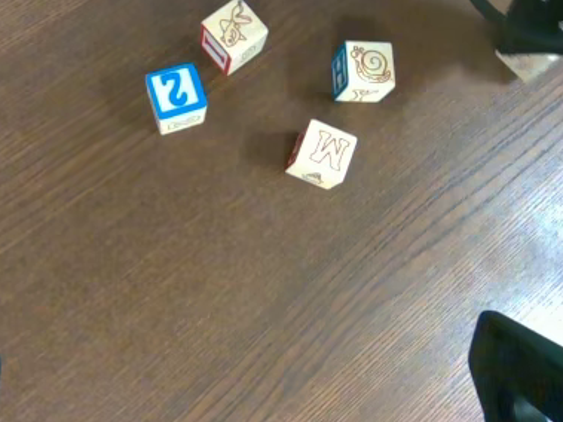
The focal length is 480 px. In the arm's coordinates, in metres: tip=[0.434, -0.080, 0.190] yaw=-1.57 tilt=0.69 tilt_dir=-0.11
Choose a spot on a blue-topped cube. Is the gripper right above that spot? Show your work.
Blue-topped cube: at (174, 88)
Spot straight below the gripper: (204, 302)
Gap right in the image: about -0.022 m
Gap up in the image: about 0.122 m
Image right, in the arm's axes = (cos(yaw), sin(yaw)) = (cos(-1.57), sin(-1.57)) = (0.001, -1.000)
Image up, in the arm's axes = (-sin(yaw), cos(yaw)) = (1.000, 0.001)
Move = gap right * image right + gap up * image up = -0.022 * (0.001, -1.000) + 0.122 * (1.000, 0.001) = (0.122, 0.022) m
Target = tip + move = (0.434, -0.080) + (0.122, 0.022) = (0.556, -0.058) m
Length of the move = sqrt(0.122^2 + 0.022^2) = 0.124 m
Lined up (within 0.02 m)? 0.124 >= 0.02, so no
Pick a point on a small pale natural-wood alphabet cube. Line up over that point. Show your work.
Small pale natural-wood alphabet cube: at (323, 152)
Spot straight below the gripper: (204, 302)
Gap right in the image: about 0.066 m
Gap up in the image: about 0.087 m
Image right, in the arm's axes = (cos(yaw), sin(yaw)) = (cos(-1.57), sin(-1.57)) = (0.001, -1.000)
Image up, in the arm's axes = (-sin(yaw), cos(yaw)) = (1.000, 0.001)
Move = gap right * image right + gap up * image up = 0.066 * (0.001, -1.000) + 0.087 * (1.000, 0.001) = (0.087, -0.066) m
Target = tip + move = (0.434, -0.080) + (0.087, -0.066) = (0.521, -0.146) m
Length of the move = sqrt(0.087^2 + (-0.066)^2) = 0.109 m
Lined up to begin with (within 0.02 m)? 0.109 >= 0.02, so no
